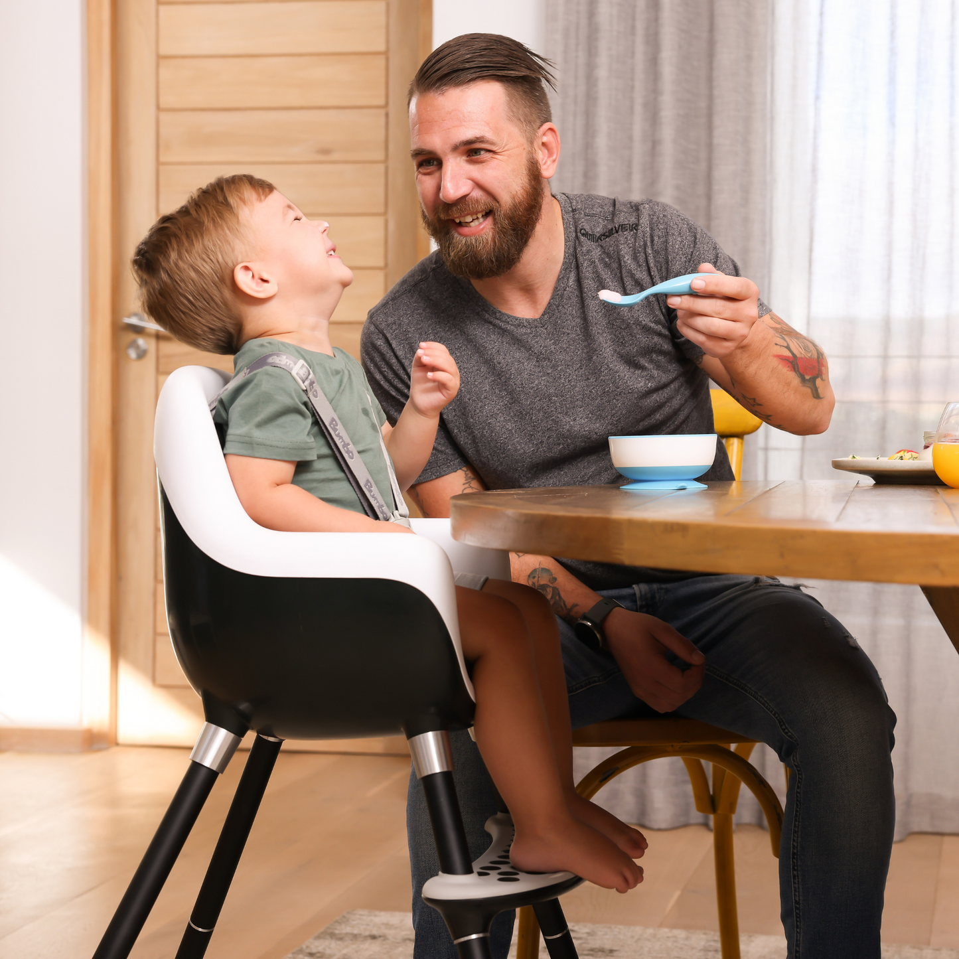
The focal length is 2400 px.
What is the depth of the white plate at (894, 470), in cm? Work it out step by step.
Endpoints: (833, 468), (934, 470)
Physical size ≈ 10.6 cm
Size in pixels = sqrt((934 - 833)^2 + (470 - 468)^2) = 101 px
Distance from the camera = focal length * physical size / size in pixels = 2400 * 10.6 / 101 = 251.9 cm
